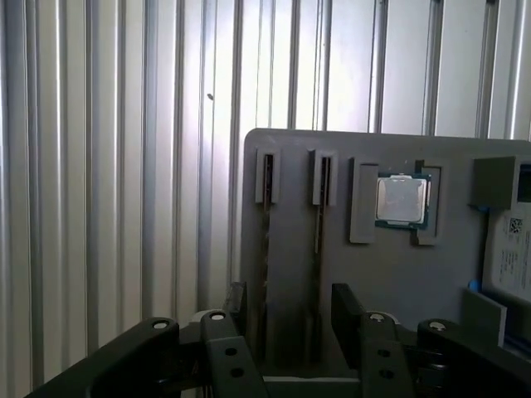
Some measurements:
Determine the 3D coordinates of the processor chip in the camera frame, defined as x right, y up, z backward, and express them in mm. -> (92, 6, -219)
